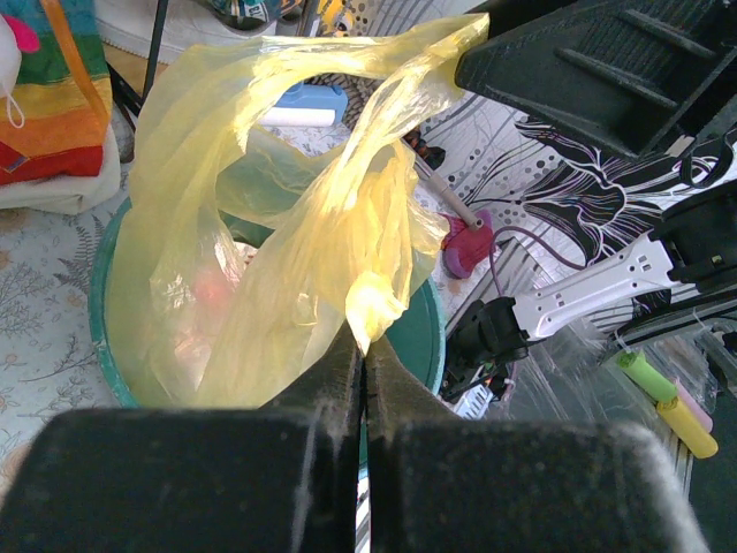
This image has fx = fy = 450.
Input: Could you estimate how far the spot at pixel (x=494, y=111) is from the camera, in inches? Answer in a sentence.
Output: Relative to the camera, the spot at pixel (x=494, y=111) sits at a depth of 32.6 inches.
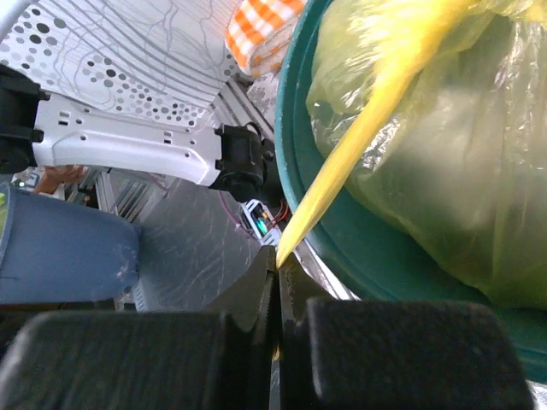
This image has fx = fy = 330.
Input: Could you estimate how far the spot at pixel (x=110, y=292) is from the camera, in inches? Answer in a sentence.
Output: Relative to the camera, the spot at pixel (x=110, y=292) sits at a depth of 29.8 inches.
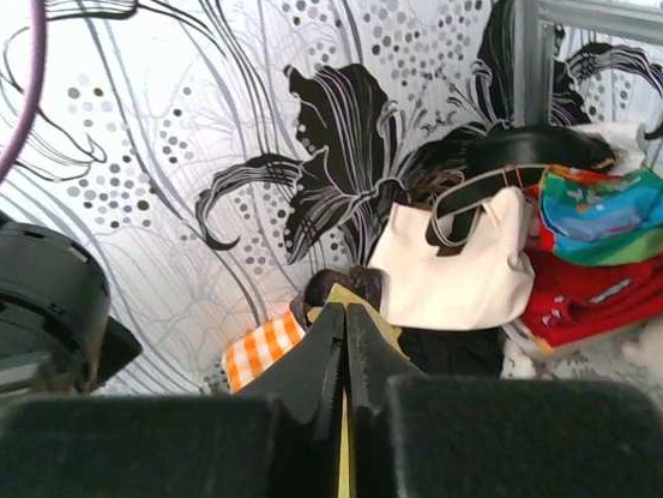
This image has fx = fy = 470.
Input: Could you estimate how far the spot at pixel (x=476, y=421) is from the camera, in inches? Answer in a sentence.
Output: Relative to the camera, the spot at pixel (x=476, y=421) sits at a depth of 1.3 inches.
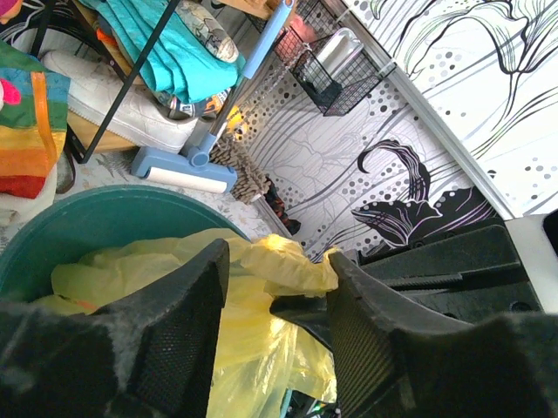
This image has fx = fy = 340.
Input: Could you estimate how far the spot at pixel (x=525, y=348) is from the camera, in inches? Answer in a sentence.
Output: Relative to the camera, the spot at pixel (x=525, y=348) sits at a depth of 1.3 inches.
